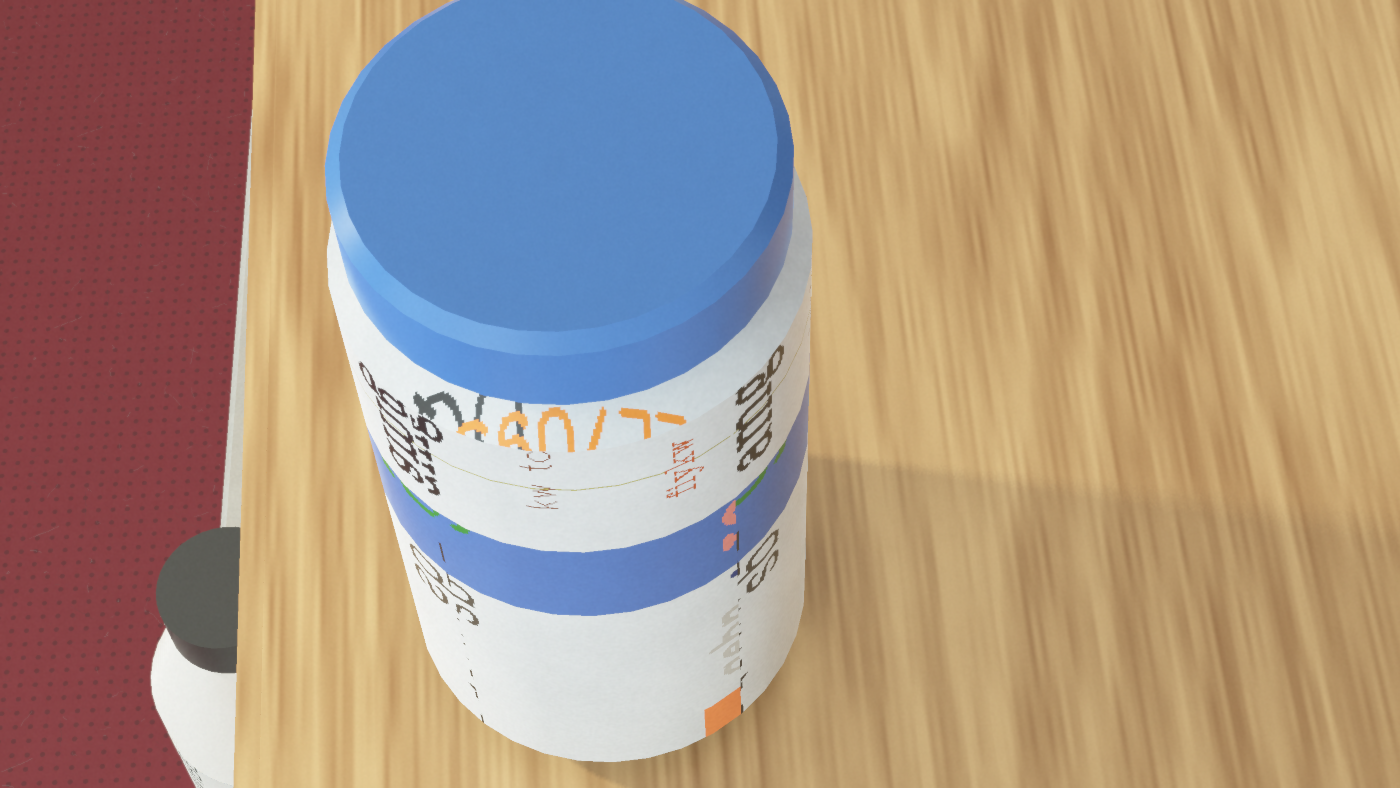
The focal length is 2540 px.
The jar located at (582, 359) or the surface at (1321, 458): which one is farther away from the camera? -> surface at (1321, 458)
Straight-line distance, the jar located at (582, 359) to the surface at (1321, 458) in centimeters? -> 17.1
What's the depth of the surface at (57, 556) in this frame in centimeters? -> 173.7
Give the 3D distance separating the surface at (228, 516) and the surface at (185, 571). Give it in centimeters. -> 16.4
